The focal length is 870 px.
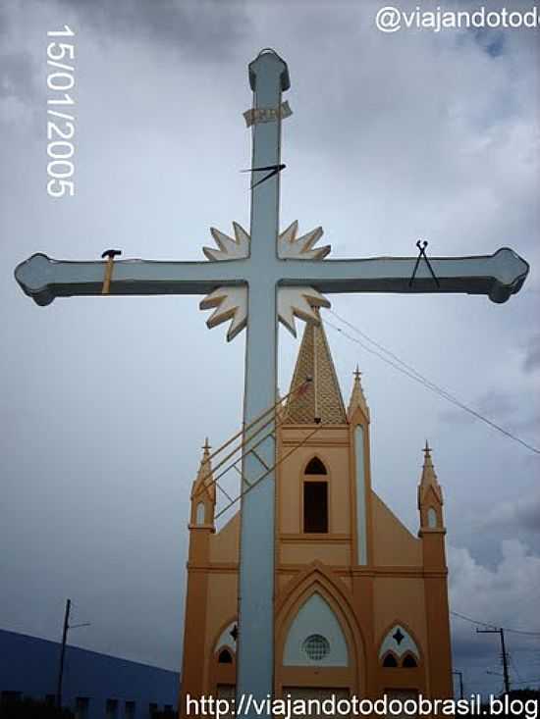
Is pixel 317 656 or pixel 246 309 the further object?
pixel 317 656

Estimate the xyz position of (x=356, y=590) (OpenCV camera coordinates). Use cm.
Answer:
(161, 429, 1614)

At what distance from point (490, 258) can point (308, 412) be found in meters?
11.9

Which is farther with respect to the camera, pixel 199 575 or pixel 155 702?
pixel 155 702

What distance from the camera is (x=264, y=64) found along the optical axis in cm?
694

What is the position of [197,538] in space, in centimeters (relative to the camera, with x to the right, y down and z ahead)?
(-139, 344, 1670)

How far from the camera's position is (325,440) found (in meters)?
17.5

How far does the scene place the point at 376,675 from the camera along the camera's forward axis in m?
15.2

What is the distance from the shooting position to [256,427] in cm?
600

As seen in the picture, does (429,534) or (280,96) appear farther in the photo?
(429,534)

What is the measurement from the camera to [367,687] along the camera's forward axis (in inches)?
595

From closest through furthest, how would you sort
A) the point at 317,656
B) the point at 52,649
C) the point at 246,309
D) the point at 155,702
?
the point at 246,309
the point at 317,656
the point at 52,649
the point at 155,702

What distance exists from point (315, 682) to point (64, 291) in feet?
33.7

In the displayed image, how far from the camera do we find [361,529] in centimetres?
1673

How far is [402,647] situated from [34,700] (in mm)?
9457

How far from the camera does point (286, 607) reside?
50.4ft

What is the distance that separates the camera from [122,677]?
2803cm

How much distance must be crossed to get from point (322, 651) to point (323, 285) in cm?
1045

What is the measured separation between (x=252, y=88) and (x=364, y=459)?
1112 cm

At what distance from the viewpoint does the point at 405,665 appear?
15.7 metres

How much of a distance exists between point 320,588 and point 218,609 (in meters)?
1.92

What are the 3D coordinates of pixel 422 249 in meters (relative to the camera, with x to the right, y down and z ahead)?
(1.14, -0.82, 6.48)

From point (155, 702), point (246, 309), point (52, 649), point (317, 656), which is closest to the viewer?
point (246, 309)
